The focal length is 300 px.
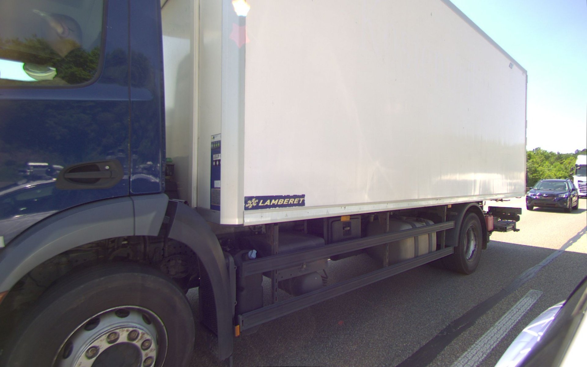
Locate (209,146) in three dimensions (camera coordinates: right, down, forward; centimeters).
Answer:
(-65, -27, 248)

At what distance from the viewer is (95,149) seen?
1.67 metres

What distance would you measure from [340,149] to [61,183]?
6.82ft

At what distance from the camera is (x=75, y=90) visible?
5.70 ft

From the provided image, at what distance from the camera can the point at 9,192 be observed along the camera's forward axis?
4.77 ft

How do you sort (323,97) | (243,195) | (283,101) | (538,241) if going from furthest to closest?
1. (538,241)
2. (323,97)
3. (283,101)
4. (243,195)

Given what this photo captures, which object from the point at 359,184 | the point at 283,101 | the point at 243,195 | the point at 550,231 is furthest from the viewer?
the point at 550,231

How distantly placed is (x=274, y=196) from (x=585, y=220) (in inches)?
604

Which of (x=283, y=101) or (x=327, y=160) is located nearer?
(x=283, y=101)

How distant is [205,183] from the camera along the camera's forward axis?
2556 millimetres

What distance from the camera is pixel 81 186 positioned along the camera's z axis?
1639 mm

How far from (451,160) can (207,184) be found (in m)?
3.45

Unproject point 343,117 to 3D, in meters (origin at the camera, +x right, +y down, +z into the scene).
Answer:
(0.51, -0.56, 2.85)

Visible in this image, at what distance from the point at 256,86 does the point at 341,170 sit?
1.09 metres

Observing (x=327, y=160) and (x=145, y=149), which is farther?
(x=327, y=160)

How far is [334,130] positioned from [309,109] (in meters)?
0.34

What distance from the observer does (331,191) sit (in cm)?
274

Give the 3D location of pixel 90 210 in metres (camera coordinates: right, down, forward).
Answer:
(-1.10, 0.16, 1.68)

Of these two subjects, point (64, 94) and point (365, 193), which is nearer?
point (64, 94)

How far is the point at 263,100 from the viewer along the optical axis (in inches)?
89.4

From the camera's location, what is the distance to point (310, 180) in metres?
2.57

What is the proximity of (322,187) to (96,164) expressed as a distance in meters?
1.69

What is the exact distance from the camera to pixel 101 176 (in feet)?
5.55
